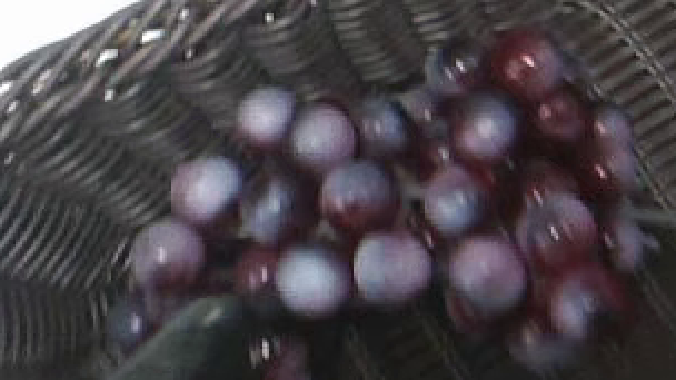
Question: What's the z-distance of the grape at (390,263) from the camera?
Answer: about 266 mm

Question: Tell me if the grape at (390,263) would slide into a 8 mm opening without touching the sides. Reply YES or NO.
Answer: NO

